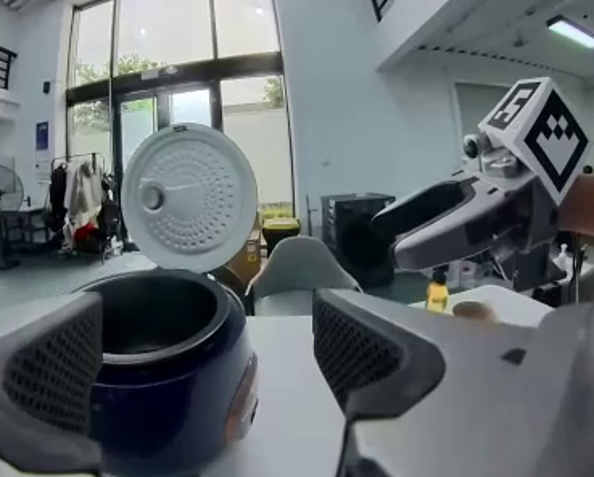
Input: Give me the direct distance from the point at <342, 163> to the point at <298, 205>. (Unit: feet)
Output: 3.2 ft.
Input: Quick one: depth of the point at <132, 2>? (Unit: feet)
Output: 9.4 ft.
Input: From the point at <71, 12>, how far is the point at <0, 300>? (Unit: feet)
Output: 21.4 ft.
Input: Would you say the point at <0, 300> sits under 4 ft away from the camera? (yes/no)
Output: No.
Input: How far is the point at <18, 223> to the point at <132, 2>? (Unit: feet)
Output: 19.3 ft.
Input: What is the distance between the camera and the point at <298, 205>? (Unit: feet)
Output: 13.0 ft.
